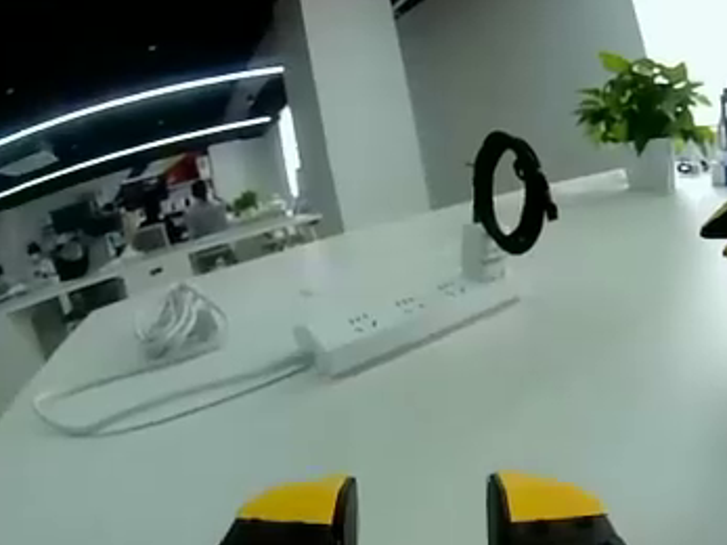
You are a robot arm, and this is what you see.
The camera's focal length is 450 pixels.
Tell me the distance between the power strip at pixel (411, 328) and the spot at (353, 177). I need it in meters.
2.945 m.
Estimate the distance that separates the charger at pixel (487, 250) and the desk at pixel (621, 374). I need it in meters.
0.181 m.
The spot at (367, 512) and the desk at pixel (621, 374): which of them is farther from the lens?
The desk at pixel (621, 374).
Looking at this photo, what's the depth of the charger at pixel (487, 250), in meters?
0.382 m.
Looking at this photo, what's the depth of the spot at (252, 164), in meters?
5.495 m.
